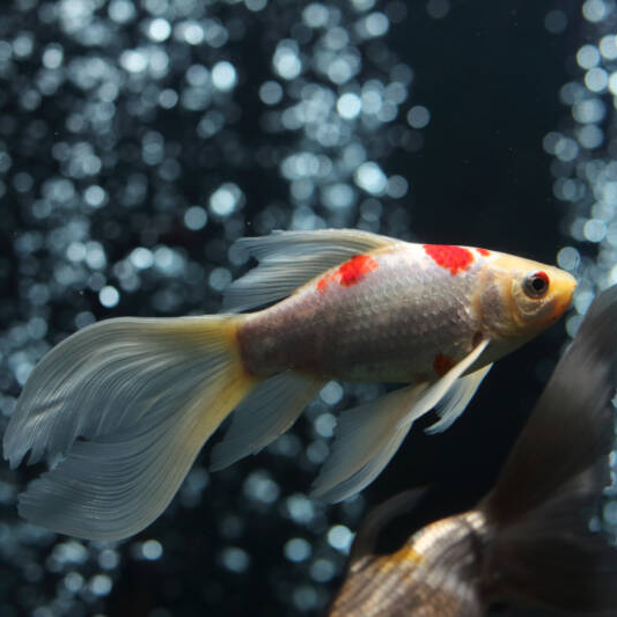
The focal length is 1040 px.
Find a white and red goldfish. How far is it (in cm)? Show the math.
Location: (273, 368)
Edges: (9, 456), (560, 271)
Size in the image = sqrt((560 - 9)^2 + (456 - 271)^2) = 581 px
Physical size ≈ 13.5 cm
Depth = focal length * physical size / size in the image = 1040 * 13.5 / 581 = 24.2 cm
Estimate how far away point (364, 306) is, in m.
0.241
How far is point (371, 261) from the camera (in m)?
0.244
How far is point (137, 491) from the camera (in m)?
0.241
